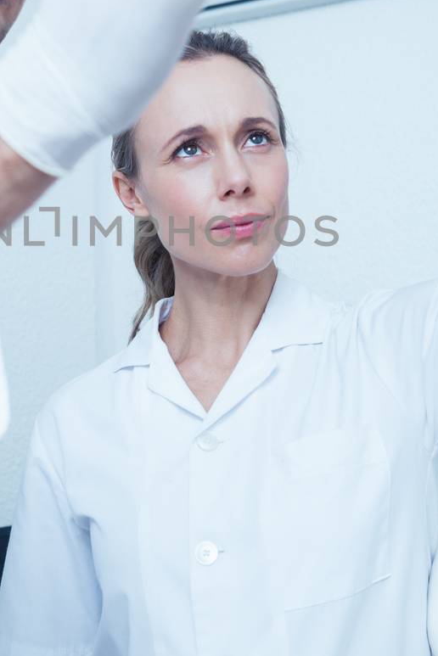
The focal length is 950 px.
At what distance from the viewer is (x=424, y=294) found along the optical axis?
47.6 inches

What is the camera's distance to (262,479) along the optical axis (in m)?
1.23

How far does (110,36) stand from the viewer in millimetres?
606

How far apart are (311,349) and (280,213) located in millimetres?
196

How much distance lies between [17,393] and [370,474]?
4.88 ft

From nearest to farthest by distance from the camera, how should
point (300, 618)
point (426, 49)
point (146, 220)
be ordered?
point (300, 618) → point (146, 220) → point (426, 49)

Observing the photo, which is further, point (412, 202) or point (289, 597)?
point (412, 202)

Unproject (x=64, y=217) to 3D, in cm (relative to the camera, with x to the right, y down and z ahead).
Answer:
(-46, -33, 277)

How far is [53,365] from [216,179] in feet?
4.75

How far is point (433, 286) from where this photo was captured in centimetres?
121

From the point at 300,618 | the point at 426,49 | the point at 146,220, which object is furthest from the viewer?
the point at 426,49

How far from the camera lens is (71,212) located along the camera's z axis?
281cm

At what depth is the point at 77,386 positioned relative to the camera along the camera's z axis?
140 cm

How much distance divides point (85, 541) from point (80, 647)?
139 mm

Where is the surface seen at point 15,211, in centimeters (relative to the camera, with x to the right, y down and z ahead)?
(-13, -8, 61)

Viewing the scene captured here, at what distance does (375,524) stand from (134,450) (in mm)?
320

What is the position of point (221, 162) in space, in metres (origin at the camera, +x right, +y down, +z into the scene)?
(0.00, -0.24, 1.34)

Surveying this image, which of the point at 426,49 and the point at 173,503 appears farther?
the point at 426,49

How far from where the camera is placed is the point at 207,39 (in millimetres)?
1479

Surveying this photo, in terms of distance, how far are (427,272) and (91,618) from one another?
1.50 m

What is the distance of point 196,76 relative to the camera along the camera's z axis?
1.39 meters

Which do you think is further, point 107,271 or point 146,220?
point 107,271

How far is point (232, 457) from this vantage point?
1.24m
